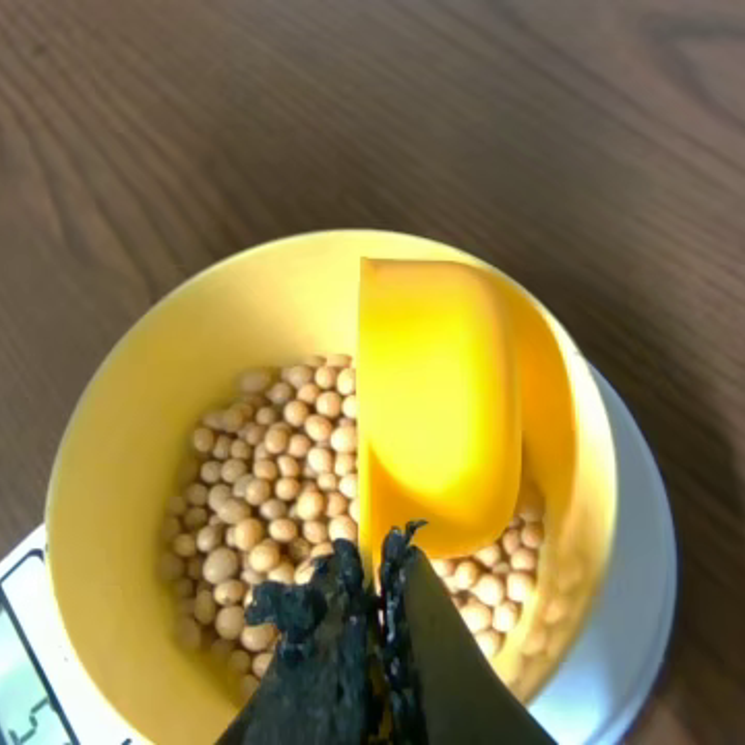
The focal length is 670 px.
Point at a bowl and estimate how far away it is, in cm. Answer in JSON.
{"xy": [261, 311], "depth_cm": 17.7}
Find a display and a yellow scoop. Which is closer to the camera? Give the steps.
Display: pixel (9, 692), depth ≈ 19.5 cm
Yellow scoop: pixel (435, 361), depth ≈ 11.9 cm
Depths: 11.9 < 19.5
Closer: yellow scoop
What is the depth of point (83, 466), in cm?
15.6
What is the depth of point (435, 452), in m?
0.12
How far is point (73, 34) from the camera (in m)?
0.38
